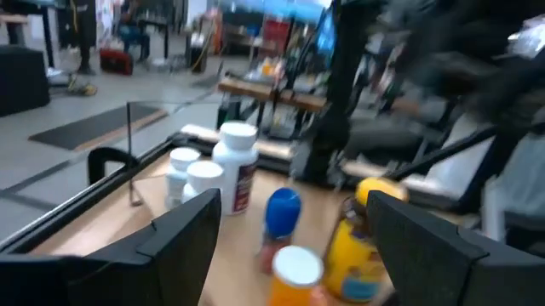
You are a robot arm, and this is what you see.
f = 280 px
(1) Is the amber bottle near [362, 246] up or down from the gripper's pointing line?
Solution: down
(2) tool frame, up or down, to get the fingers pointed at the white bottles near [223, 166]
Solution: down
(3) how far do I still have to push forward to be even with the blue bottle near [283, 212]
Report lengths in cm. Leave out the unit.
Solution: 18.0
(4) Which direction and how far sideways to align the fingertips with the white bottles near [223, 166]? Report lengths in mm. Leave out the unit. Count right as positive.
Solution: -83
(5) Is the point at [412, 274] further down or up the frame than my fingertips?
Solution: down
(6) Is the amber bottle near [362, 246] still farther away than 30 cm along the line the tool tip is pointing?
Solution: no
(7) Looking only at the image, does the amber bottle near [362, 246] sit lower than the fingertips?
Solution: yes
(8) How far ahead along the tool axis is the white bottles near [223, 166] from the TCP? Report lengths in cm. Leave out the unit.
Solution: 26.5
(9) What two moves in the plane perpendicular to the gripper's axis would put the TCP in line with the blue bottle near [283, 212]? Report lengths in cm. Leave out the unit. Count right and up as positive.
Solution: (-0.1, -11.5)
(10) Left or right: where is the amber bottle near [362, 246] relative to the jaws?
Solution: right
